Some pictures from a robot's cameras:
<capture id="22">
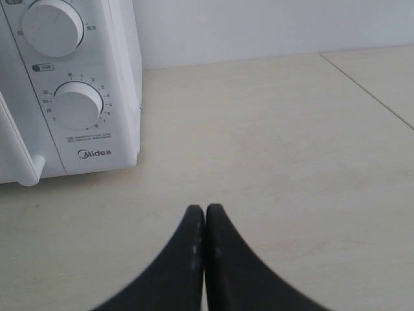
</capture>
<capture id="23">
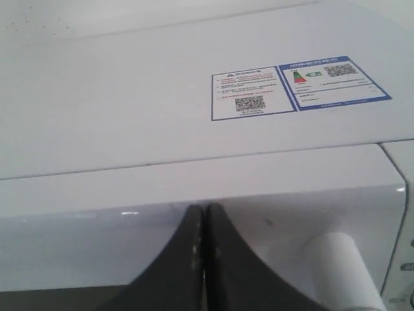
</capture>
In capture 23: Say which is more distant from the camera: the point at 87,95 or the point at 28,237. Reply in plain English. The point at 87,95 is farther.
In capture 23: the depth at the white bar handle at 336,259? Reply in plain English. That's 0.115 m.
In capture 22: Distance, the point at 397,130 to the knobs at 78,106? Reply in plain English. approx 0.417 m
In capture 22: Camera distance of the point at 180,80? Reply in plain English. About 0.623 m.
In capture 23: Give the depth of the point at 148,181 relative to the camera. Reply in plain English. I'd say 0.133 m.
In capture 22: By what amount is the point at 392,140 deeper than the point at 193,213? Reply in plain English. Depth difference is 0.326 m.
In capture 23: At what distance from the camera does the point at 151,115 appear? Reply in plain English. I'd estimate 0.185 m.
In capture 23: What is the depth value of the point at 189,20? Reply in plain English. Maybe 0.389 m.
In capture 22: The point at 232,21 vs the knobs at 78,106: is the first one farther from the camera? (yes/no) yes
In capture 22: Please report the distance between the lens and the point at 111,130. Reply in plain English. 0.347 m from the camera.
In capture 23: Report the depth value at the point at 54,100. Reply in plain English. Roughly 0.228 m from the viewpoint.
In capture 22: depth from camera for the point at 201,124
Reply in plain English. I'd estimate 0.489 m.
